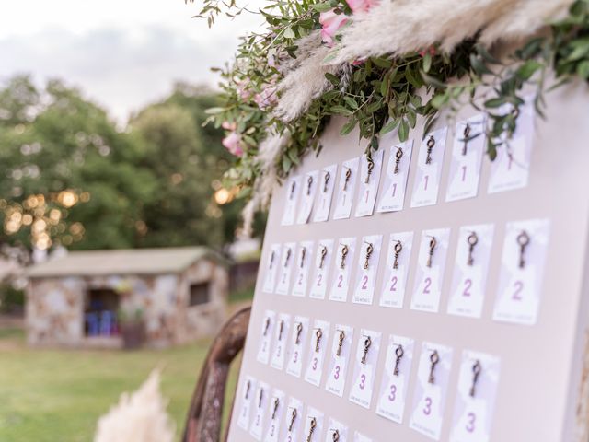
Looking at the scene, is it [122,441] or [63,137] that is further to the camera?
[63,137]

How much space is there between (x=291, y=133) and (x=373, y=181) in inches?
9.8

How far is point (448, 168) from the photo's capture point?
710 mm

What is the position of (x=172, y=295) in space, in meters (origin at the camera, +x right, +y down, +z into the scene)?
(-1.84, 1.12, 10.07)

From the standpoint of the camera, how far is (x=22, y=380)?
27.5 feet

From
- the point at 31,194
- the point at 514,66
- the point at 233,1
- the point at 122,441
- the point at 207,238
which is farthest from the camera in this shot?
the point at 207,238

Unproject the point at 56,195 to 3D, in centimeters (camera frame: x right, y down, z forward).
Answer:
(-461, -49, 1294)

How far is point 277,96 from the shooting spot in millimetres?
958

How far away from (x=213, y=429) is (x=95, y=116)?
13.1 metres

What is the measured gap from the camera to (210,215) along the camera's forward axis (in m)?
15.5

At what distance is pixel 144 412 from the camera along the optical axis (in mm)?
1855

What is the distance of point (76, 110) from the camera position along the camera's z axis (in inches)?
542

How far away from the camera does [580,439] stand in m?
0.54

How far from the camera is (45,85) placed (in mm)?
13789

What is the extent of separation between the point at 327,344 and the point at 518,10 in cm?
49

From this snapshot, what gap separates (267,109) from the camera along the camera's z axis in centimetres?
104

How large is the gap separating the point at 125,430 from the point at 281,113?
49.8 inches

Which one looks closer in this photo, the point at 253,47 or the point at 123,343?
the point at 253,47

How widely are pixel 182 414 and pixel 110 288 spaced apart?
15.8 ft

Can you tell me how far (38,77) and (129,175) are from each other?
281cm

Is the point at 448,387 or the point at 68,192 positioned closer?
the point at 448,387

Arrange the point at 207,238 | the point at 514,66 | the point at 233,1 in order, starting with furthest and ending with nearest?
the point at 207,238, the point at 233,1, the point at 514,66

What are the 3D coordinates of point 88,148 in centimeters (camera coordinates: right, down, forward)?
(-418, -147, 1354)
